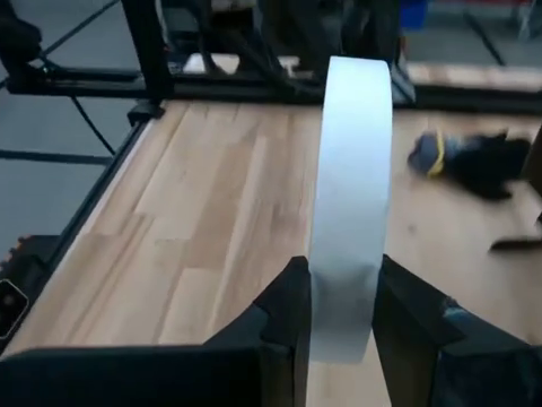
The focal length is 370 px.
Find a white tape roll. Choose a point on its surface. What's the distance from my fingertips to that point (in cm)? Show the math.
Where the fingertips would meet: pixel (338, 267), depth ≈ 10.9 cm
White tape roll: pixel (355, 147), depth ≈ 9.1 cm
Forward = object depth - fingertip depth = 9.1 - 10.9 = -1.8 cm
Right of the fingertips ≈ 0.2 cm
Down from the fingertips ≈ -3.3 cm
Total distance = √(forward² + right² + down²) = √((-1.8)² + 0.2² + (-3.3)²) = 3.8 cm
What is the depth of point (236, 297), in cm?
37.8
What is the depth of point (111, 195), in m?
0.479
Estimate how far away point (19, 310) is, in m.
0.349
